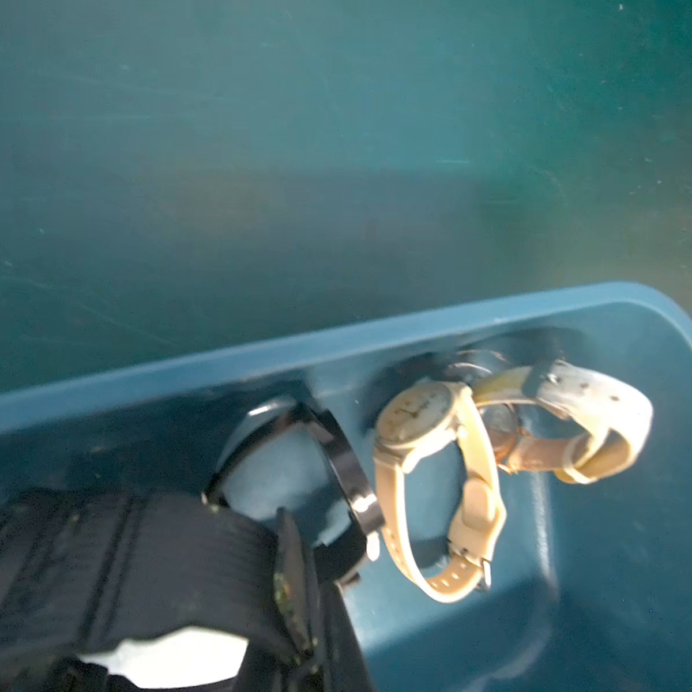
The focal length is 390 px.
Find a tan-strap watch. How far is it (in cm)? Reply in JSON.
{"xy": [430, 416], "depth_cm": 12.9}
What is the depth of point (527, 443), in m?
0.15
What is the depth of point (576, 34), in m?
0.18
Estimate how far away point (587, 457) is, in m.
0.12
